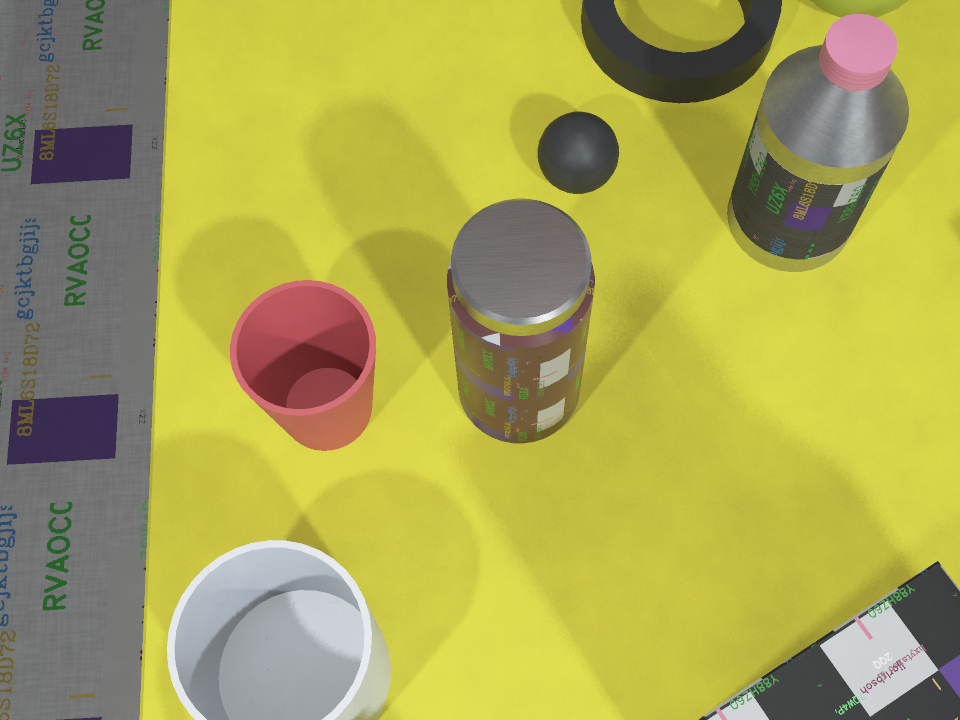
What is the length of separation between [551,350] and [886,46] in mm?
191

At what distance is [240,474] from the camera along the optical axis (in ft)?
2.11

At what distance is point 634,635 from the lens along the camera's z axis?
1.998 feet

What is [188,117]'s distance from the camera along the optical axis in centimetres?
72.0

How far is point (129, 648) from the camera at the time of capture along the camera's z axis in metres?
1.21

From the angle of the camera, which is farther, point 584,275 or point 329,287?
point 329,287

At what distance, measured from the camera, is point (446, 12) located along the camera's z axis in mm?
743

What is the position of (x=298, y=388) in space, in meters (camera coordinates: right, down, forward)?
(-0.091, 0.014, 0.655)

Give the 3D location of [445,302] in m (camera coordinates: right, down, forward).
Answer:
(-0.018, -0.030, 0.675)

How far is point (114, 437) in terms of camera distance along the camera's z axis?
129.2cm

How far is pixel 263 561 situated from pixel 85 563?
753mm

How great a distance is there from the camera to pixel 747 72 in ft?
2.33

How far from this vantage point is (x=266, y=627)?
2.002ft

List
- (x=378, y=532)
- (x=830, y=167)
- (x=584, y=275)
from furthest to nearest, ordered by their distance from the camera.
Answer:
1. (x=378, y=532)
2. (x=830, y=167)
3. (x=584, y=275)

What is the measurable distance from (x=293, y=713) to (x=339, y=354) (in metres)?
0.17

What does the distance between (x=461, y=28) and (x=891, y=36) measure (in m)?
0.27

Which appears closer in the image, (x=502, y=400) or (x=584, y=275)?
(x=584, y=275)
